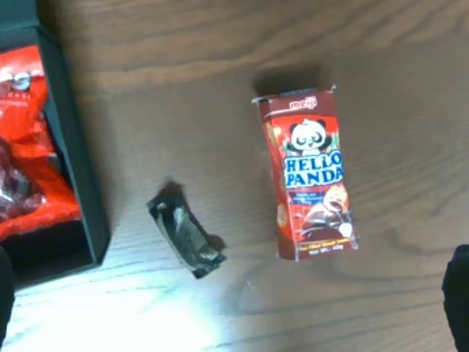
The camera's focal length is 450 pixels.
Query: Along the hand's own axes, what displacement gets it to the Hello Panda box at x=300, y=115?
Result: Right by 6.0 cm / down by 8.2 cm / forward by 27.2 cm
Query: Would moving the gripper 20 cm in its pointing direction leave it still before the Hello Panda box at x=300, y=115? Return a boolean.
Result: True
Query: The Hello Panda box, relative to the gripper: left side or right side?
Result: Right
